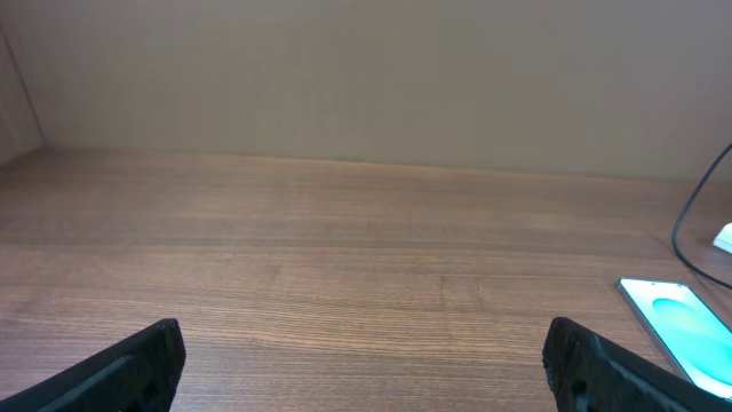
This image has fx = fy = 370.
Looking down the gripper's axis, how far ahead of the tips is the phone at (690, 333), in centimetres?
17.4 cm forward.

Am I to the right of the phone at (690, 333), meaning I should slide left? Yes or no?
no

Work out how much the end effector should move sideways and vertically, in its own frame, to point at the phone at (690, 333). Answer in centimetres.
28.8 cm right / 17.3 cm down.

